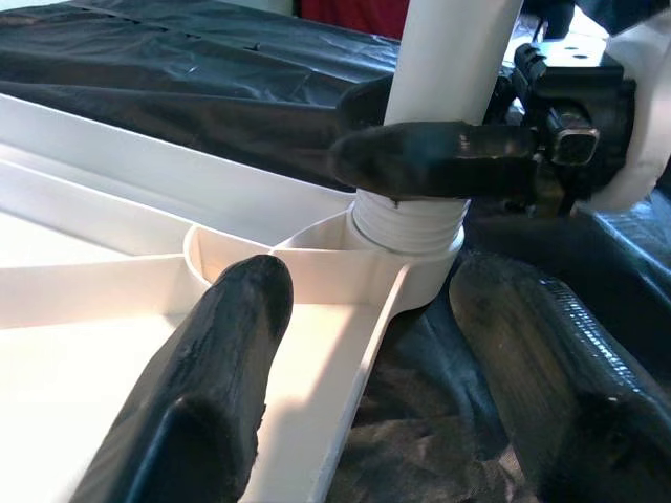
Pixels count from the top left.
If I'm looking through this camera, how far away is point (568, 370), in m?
About 0.06 m.
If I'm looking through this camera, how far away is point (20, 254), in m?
About 0.19 m.
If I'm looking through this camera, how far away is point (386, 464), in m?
About 0.14 m.
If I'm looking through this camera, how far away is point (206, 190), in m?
About 0.23 m.
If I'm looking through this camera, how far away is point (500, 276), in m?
About 0.08 m.
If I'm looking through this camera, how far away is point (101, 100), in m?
About 0.31 m.
